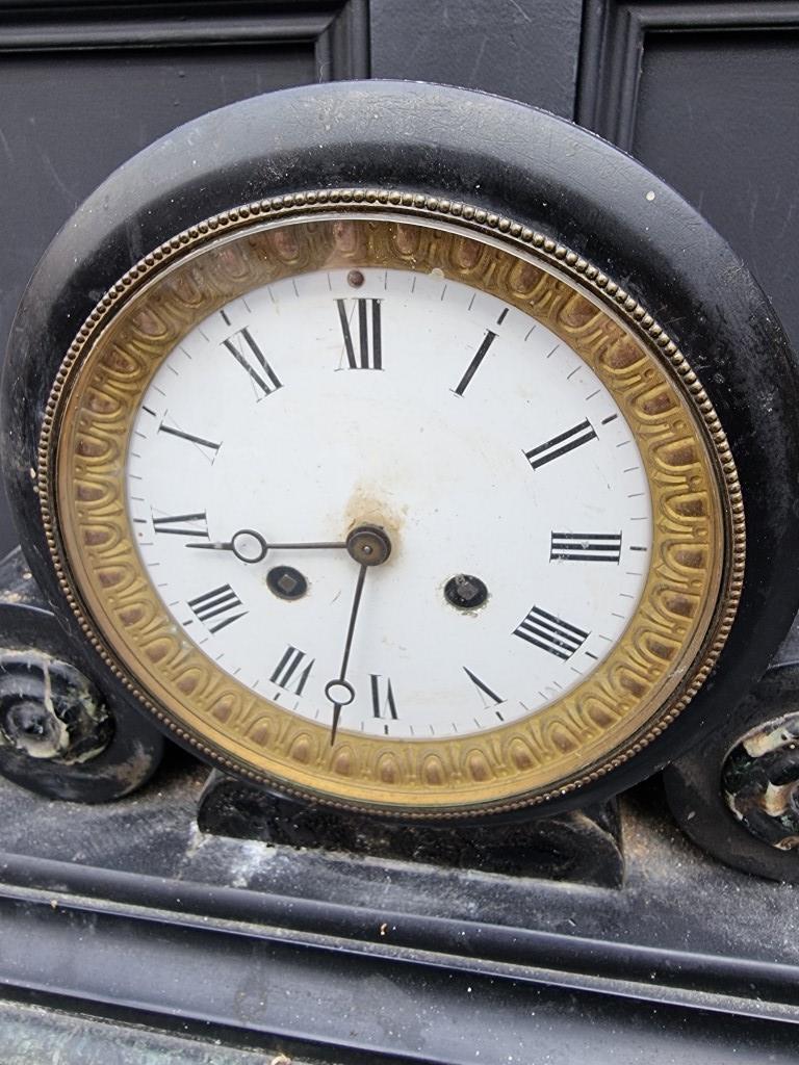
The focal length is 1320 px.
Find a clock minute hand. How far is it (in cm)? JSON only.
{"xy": [365, 555], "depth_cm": 24.9}
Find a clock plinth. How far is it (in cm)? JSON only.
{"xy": [424, 843], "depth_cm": 28.8}
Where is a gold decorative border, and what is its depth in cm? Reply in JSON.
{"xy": [586, 344], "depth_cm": 22.9}
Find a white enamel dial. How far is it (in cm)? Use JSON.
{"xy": [404, 469], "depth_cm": 24.4}
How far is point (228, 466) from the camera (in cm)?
25.0
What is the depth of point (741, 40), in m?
0.277
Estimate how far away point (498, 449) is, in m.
0.238
